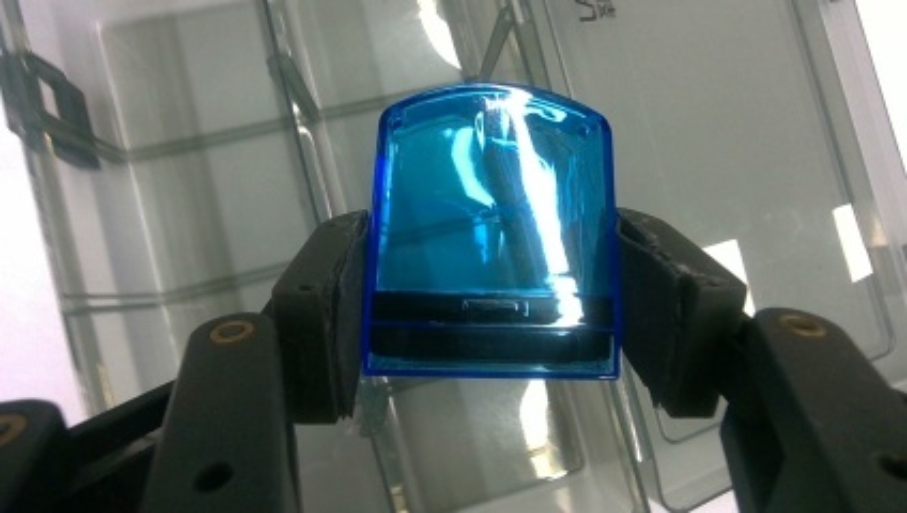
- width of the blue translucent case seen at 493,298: 0.047 m
